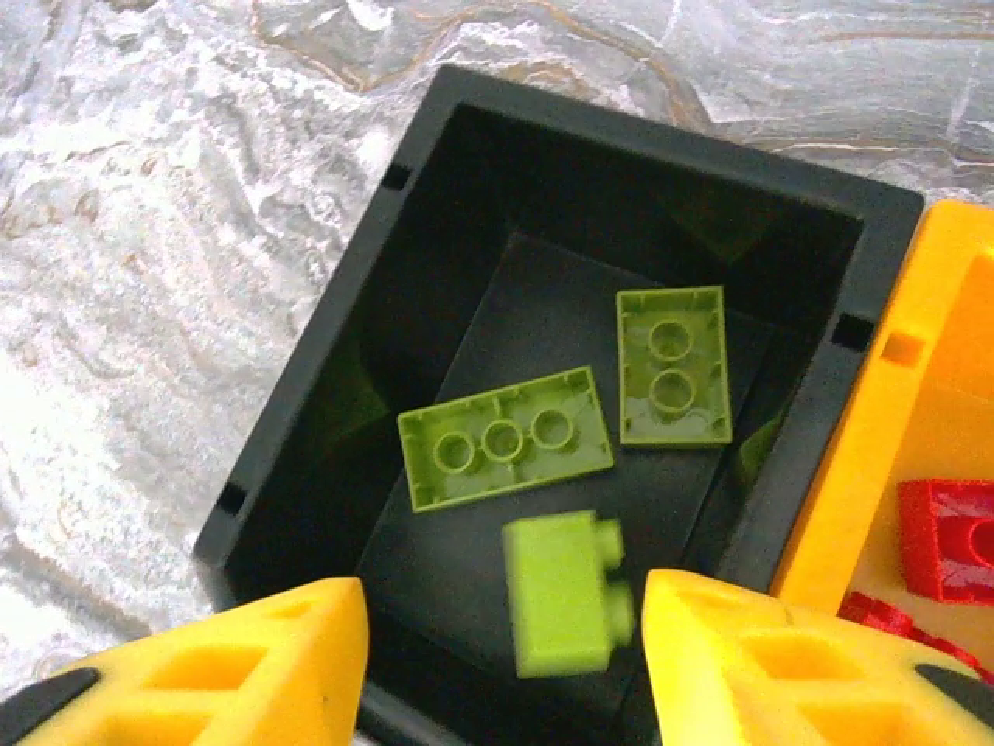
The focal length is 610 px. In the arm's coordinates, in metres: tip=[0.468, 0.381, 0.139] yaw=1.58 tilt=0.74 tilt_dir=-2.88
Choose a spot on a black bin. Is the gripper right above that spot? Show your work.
Black bin: pixel (312, 390)
Going straight down, the gripper lands at: (553, 581)
Gap right in the picture ≈ -0.055 m
Gap up in the picture ≈ 0.046 m
Picture right, in the arm's axes = (cos(yaw), sin(yaw)) = (cos(1.58), sin(1.58)) = (-0.009, 1.000)
Picture up, in the arm's axes = (-sin(yaw), cos(yaw)) = (-1.000, -0.009)
Move = gap right * picture right + gap up * picture up = -0.055 * (-0.009, 1.000) + 0.046 * (-1.000, -0.009) = (-0.046, -0.055) m
Target = tip + move = (0.468, 0.381) + (-0.046, -0.055) = (0.422, 0.326) m
Length of the move = sqrt((-0.046)^2 + (-0.055)^2) = 0.072 m
Lined up (within 0.02 m)? 0.072 >= 0.02, so no
